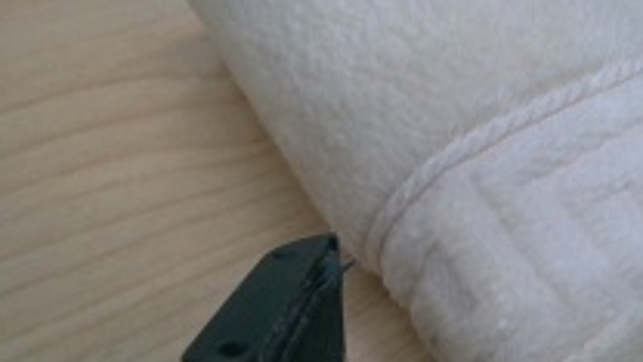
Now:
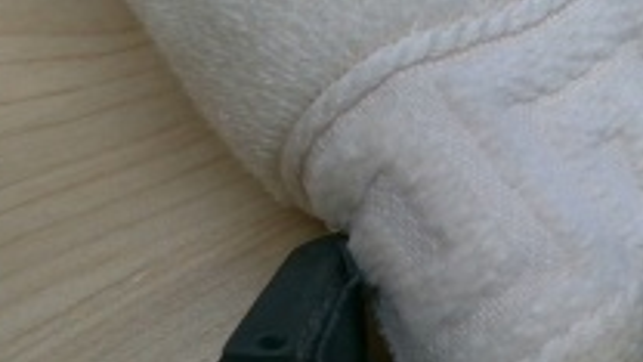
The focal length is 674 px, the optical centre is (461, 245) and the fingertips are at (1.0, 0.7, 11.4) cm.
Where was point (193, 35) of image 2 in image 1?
[309, 149]
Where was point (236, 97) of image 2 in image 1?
[338, 194]
